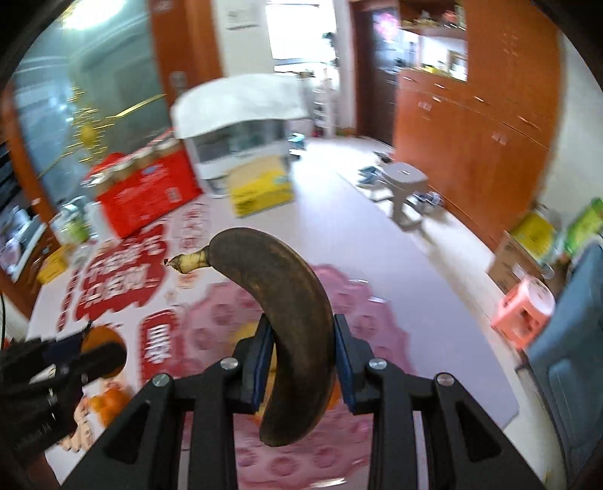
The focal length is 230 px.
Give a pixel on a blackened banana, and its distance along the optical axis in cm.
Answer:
(286, 316), 10.1 cm

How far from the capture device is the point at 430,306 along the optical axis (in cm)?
30.7

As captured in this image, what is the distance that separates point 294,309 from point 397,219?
145.1cm

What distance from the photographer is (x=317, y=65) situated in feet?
7.993

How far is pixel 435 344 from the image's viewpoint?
26.7 centimetres

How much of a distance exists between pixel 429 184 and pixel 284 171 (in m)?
1.680

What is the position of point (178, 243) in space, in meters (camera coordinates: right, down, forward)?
(-0.279, -0.037, 0.465)

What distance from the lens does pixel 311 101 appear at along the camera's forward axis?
2.718m

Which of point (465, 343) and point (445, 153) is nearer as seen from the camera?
point (465, 343)

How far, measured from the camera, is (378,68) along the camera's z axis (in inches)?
77.05

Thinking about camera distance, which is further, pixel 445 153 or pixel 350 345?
pixel 445 153

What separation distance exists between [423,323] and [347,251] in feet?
0.585

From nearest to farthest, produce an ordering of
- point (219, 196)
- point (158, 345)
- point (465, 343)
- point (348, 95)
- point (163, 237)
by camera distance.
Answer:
point (465, 343) → point (158, 345) → point (163, 237) → point (219, 196) → point (348, 95)

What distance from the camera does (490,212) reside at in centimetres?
116.2

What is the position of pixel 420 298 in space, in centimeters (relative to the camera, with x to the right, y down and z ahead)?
(18.3, 6.0, 31.9)

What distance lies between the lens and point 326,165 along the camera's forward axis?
63.2 centimetres

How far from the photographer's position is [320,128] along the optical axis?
2880 mm

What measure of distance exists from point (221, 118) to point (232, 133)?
68 millimetres
